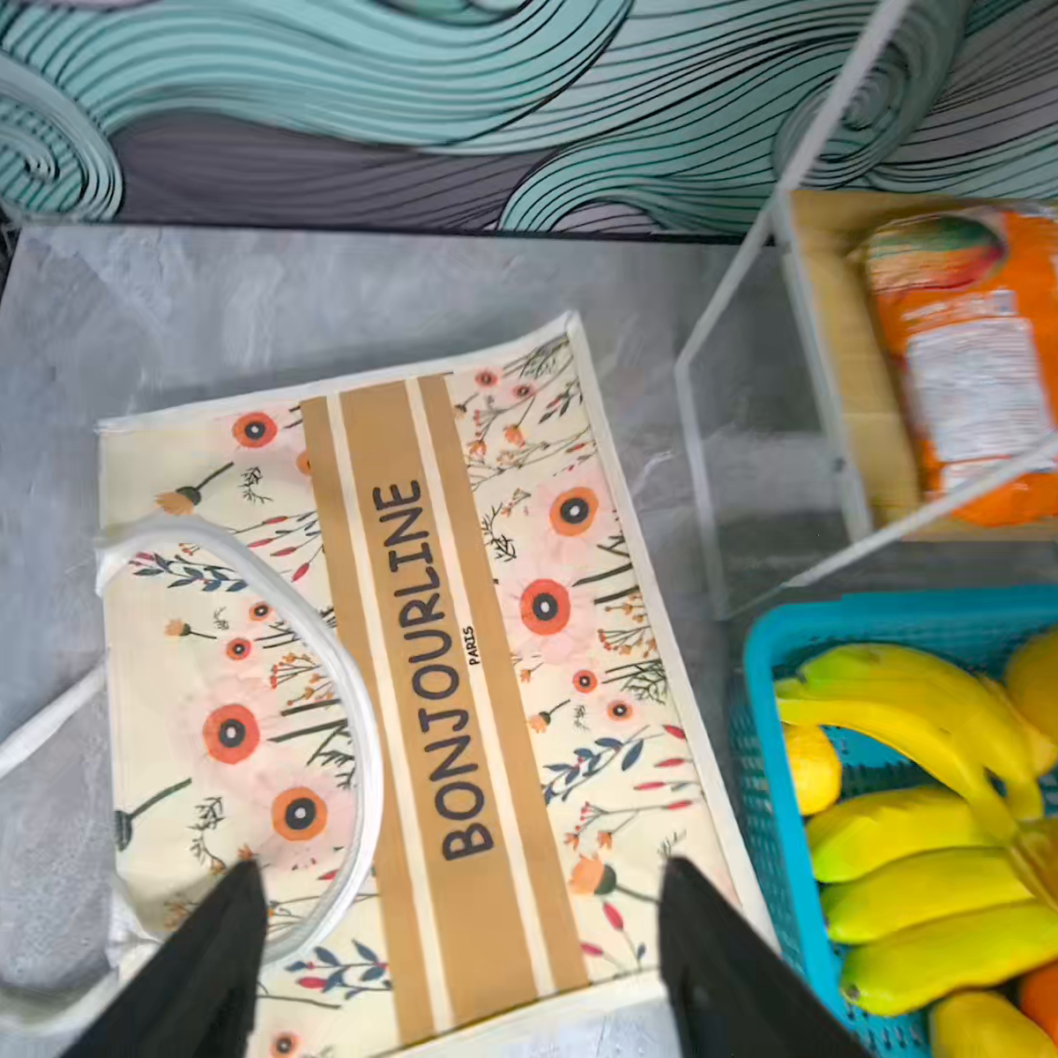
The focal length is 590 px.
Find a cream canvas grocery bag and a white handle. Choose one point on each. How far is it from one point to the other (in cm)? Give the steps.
Cream canvas grocery bag: pixel (424, 490), depth ≈ 37.5 cm
White handle: pixel (7, 1008), depth ≈ 33.0 cm
Difference in the image plane ≈ 35.8 cm
Depth difference = 37.5 − 33.0 = 4.5 cm
Total distance = √(difference in the image plane² + depth difference²) = √(35.8² + 4.5²) = 36.1 cm
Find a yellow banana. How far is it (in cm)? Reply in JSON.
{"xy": [942, 883], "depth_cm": 34.0}
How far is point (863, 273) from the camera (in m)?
0.310
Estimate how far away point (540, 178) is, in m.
0.514
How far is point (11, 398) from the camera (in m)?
0.450
